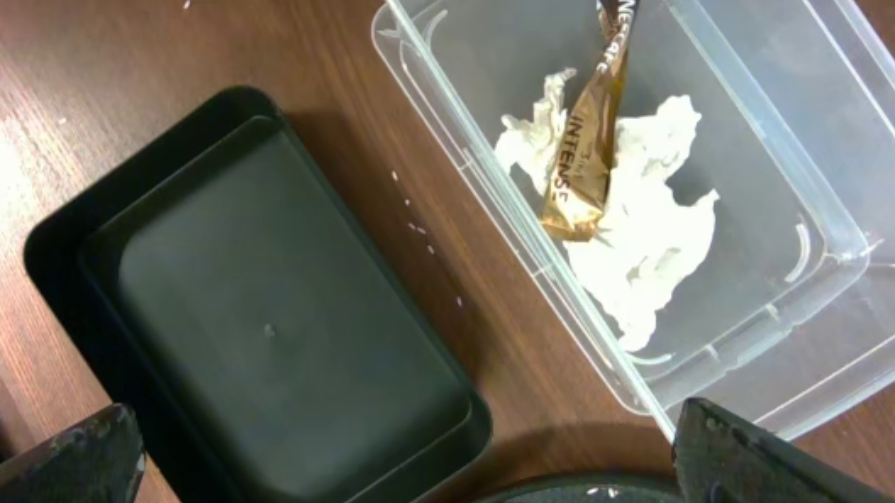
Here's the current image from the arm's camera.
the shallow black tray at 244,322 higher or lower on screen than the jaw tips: higher
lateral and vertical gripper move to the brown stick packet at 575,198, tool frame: right: 3.9 inches; down: 2.1 inches
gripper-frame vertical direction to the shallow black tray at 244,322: down
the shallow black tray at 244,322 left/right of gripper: left
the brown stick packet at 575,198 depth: 13.1 inches
